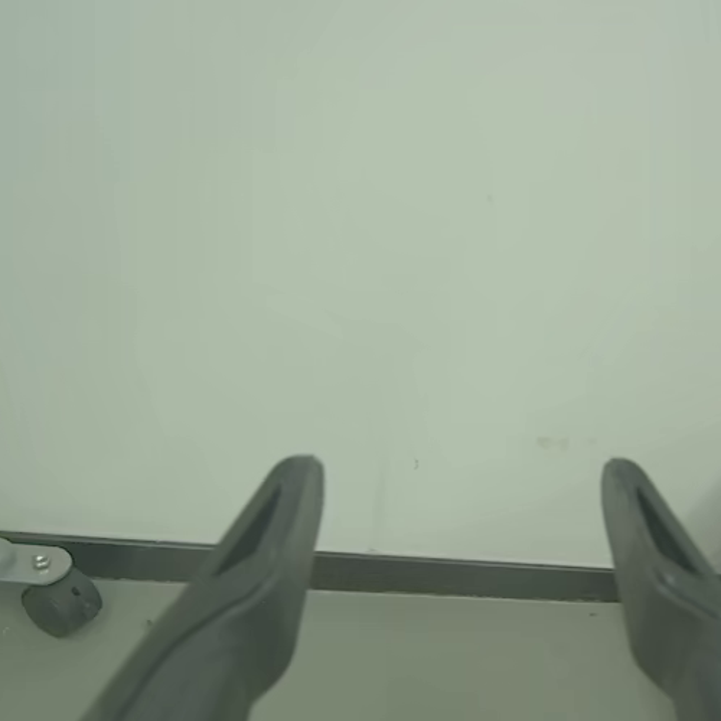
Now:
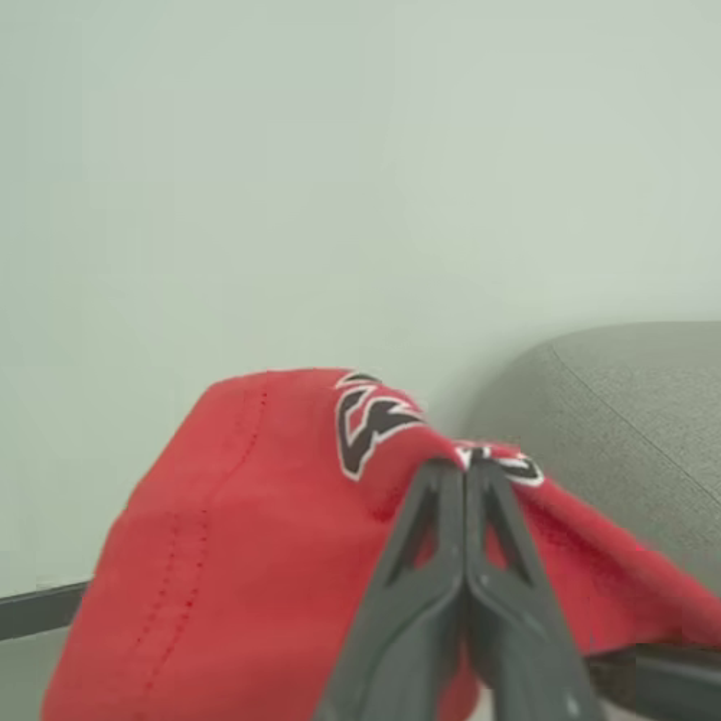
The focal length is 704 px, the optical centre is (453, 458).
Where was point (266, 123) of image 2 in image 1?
[653, 172]
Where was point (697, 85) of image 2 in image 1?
out of view
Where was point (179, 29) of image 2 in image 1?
[600, 88]
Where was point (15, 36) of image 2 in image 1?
[474, 90]
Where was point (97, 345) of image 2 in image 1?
[469, 349]
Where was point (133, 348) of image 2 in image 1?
[496, 357]
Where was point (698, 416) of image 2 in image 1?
out of view
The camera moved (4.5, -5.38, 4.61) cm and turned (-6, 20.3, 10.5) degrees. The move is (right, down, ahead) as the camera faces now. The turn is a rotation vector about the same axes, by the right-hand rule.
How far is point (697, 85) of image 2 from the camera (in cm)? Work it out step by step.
In image 1: out of view, so can't triangulate
Depth by eye ≈ 64.1 cm
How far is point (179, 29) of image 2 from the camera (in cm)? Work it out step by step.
In image 1: (600, 88)
Lens distortion: too large to triangulate
Depth by eye ≈ 41.9 cm
